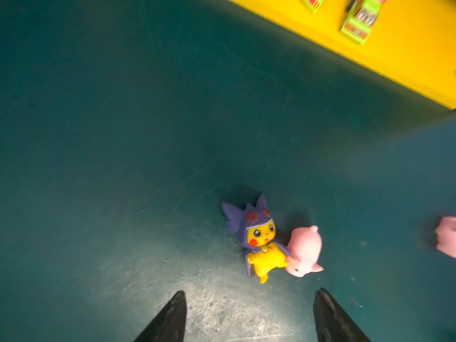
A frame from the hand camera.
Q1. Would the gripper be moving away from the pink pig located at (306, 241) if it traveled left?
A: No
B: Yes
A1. B

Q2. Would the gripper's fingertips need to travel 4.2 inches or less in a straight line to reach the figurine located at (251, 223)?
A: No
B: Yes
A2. B

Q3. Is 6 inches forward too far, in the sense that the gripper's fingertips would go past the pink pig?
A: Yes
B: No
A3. A

